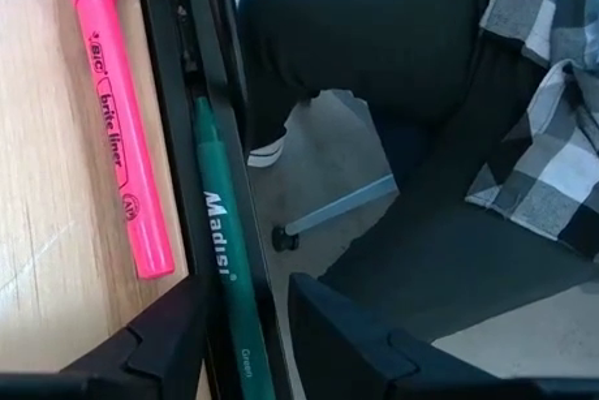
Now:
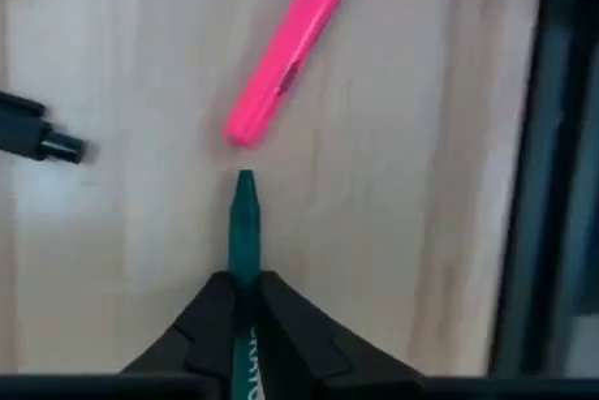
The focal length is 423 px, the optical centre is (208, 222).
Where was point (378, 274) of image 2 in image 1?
hidden
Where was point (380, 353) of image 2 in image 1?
on the gripper
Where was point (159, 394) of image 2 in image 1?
on the gripper
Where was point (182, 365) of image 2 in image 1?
on the gripper
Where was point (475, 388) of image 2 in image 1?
on the gripper
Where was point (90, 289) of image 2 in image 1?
out of view
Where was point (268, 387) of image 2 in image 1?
on the gripper
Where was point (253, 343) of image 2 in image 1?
on the gripper
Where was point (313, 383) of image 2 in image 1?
on the gripper
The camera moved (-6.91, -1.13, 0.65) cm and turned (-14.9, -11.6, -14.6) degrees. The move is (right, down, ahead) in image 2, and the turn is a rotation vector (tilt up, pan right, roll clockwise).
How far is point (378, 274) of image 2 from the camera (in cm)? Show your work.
In image 1: hidden, so can't triangulate
Estimated depth ≈ 10.0 cm
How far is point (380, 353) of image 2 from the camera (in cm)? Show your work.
In image 1: it moves with the camera, so can't triangulate
Estimated depth ≈ 6.5 cm
